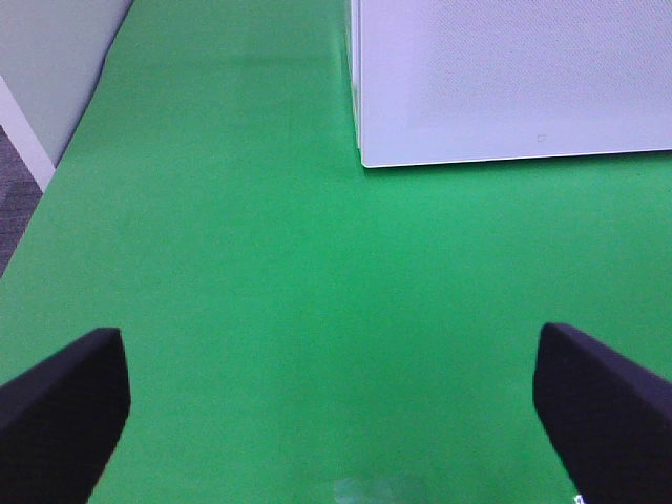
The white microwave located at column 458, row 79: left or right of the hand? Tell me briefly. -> Confirmed: right.
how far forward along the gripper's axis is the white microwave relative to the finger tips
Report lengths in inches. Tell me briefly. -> 15.5 in.
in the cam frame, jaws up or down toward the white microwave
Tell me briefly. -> Should be up.
